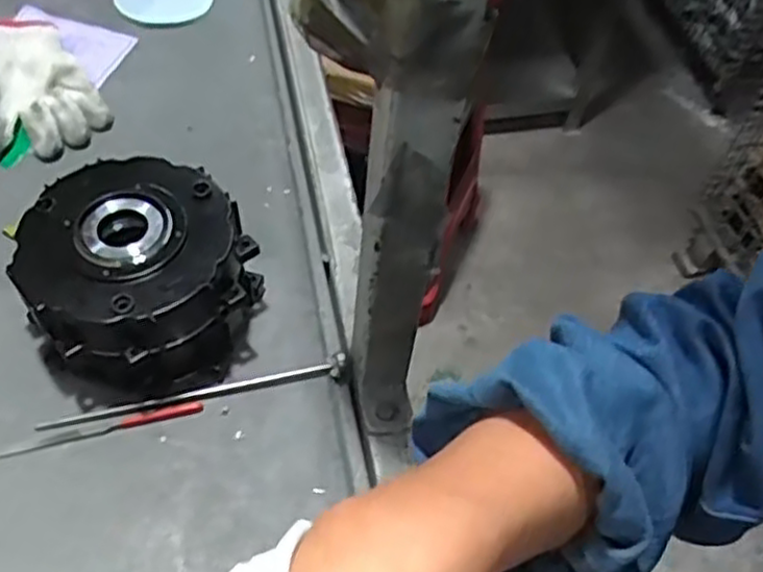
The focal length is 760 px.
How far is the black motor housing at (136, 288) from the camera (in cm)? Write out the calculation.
Opposite edges: (6, 275), (262, 275)
True size ≈ 21.0 cm
Size in the image = 262 - 6 = 256 px
Distance = focal length · true size / size in the image = 760 · 21.0 / 256 = 62.3 cm
